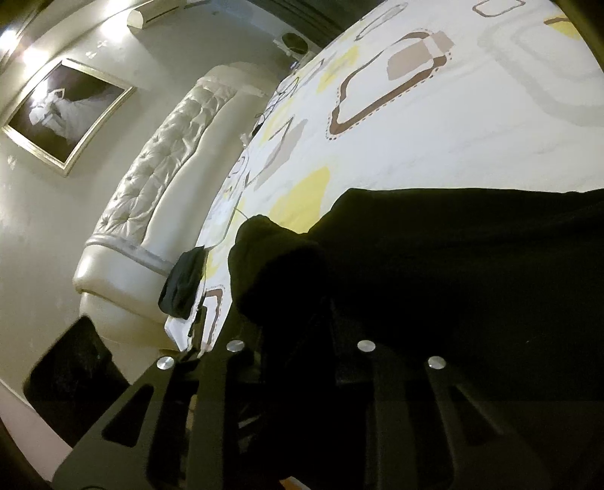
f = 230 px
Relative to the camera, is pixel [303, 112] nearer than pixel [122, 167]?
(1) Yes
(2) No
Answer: 1
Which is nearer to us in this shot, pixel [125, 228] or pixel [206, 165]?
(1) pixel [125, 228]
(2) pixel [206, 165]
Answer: 1
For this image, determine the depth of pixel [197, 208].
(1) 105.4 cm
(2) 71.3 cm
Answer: 1
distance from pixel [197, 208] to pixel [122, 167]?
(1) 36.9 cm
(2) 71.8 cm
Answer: 2
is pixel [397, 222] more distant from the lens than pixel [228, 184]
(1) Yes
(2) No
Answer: 2
